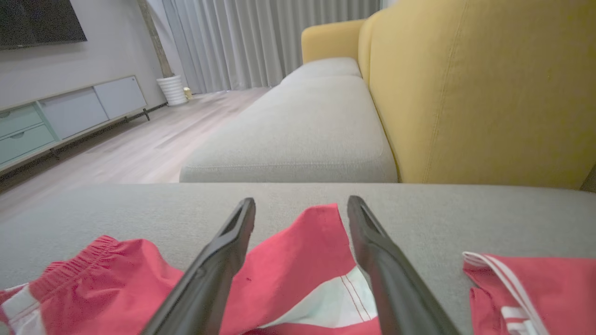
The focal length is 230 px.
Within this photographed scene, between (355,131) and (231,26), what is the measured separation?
3.622 m

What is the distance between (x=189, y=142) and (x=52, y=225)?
156.9 cm

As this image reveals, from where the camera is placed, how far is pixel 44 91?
1.907 metres

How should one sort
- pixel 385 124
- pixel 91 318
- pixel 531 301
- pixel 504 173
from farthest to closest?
pixel 385 124 > pixel 504 173 > pixel 91 318 > pixel 531 301

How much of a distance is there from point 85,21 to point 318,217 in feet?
11.331

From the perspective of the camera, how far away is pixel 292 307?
0.569 ft

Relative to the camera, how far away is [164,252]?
267 mm

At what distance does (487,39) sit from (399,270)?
404 millimetres

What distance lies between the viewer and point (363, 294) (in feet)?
0.611

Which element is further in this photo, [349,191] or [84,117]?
[84,117]

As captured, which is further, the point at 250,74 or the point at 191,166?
the point at 250,74

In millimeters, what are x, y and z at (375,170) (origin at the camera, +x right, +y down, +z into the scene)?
(172, -36, 510)

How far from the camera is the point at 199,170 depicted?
58.4cm

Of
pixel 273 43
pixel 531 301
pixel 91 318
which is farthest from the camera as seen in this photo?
pixel 273 43

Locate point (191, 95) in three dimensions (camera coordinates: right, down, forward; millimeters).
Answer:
(-1649, -1412, 3520)

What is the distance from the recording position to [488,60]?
1.038 feet

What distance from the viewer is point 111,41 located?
2503 mm

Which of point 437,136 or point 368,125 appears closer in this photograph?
point 437,136

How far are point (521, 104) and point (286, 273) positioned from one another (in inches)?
16.75

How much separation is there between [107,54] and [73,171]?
169.2 cm

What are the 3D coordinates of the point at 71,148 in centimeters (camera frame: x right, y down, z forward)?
(-218.7, -36.9, 213.3)

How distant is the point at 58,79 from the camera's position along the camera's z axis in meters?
2.012

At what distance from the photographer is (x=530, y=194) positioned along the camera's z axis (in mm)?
302
